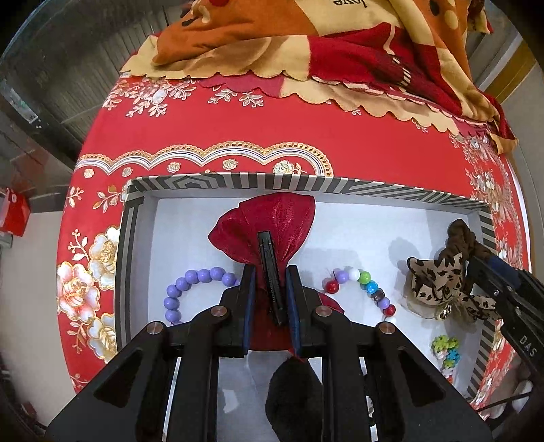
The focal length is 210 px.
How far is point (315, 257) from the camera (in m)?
0.144
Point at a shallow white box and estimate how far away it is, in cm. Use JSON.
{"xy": [135, 217], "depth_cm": 12.5}
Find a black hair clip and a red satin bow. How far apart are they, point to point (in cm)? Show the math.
Black hair clip: at (270, 271), depth ≈ 11.1 cm
Red satin bow: at (272, 217), depth ≈ 12.2 cm
Gap in the image plane ≈ 2.9 cm
Depth gap = 12.2 − 11.1 = 1.1 cm
Straight-line distance = √(gap in the image plane² + depth gap²) = √(2.9² + 1.1²) = 3.1 cm
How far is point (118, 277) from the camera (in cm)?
10.4
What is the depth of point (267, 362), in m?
0.124
